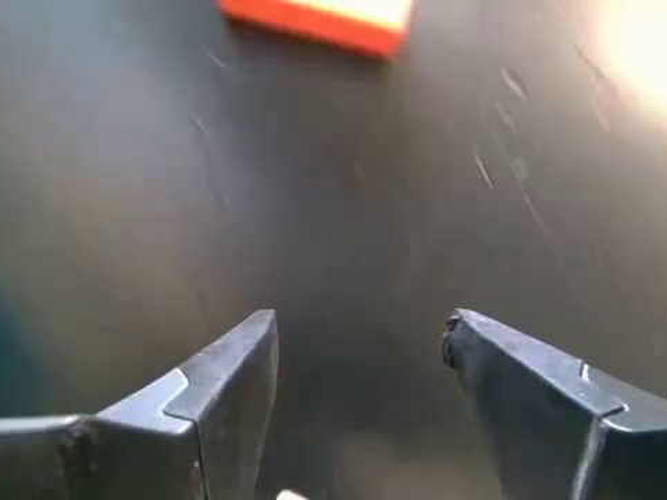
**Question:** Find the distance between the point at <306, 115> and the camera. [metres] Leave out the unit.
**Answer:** 0.160

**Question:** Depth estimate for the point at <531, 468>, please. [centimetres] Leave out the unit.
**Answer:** 7.4

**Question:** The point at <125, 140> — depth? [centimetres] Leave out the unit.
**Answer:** 15.0

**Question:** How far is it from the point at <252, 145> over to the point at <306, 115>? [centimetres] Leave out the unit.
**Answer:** 2.2

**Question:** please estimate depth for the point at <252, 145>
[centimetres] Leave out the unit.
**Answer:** 15.6

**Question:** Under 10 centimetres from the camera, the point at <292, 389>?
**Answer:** No.

